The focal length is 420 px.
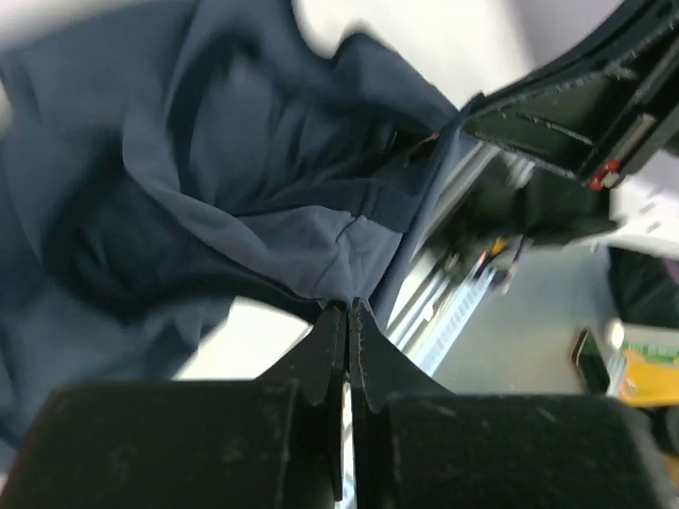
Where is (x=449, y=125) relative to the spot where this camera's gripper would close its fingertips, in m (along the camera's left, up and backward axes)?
(-0.066, 0.102, -0.115)

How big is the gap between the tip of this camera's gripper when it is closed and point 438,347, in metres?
0.347

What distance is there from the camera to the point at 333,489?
7.4 cm

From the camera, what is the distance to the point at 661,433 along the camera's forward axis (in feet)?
5.072

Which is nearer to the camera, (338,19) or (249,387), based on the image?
(249,387)

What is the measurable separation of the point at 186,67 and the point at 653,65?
0.276 metres

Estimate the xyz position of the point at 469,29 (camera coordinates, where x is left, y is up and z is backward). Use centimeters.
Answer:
(-15.8, 28.6, -52.0)

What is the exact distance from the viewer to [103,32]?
25.3 cm

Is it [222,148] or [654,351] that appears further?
[654,351]

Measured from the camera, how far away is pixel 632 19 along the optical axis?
21.7cm

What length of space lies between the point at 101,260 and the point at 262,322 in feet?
0.416

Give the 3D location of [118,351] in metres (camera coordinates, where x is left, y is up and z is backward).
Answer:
(0.142, -0.060, -0.258)

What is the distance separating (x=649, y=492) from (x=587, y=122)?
0.863ft

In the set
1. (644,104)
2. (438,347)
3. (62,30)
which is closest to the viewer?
(644,104)

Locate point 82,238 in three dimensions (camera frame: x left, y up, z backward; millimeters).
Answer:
(158, 10, -247)

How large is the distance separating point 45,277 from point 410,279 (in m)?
0.321

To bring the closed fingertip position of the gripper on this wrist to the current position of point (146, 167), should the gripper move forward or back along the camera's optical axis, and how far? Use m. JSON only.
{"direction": "forward", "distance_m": 0.105}

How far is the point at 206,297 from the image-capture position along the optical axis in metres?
0.260

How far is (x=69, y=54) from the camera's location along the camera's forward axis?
0.797 ft

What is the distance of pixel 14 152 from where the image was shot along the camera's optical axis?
0.225m

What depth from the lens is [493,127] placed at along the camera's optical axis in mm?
255

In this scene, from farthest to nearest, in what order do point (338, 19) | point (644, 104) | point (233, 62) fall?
1. point (338, 19)
2. point (233, 62)
3. point (644, 104)

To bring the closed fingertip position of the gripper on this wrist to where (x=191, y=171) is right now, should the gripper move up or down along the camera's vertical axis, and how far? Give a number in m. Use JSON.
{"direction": "up", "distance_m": 0.077}

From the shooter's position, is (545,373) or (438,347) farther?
(545,373)

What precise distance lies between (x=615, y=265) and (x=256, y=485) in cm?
92.0

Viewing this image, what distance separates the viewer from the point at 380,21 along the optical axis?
16.56 inches

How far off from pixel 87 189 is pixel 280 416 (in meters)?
0.266
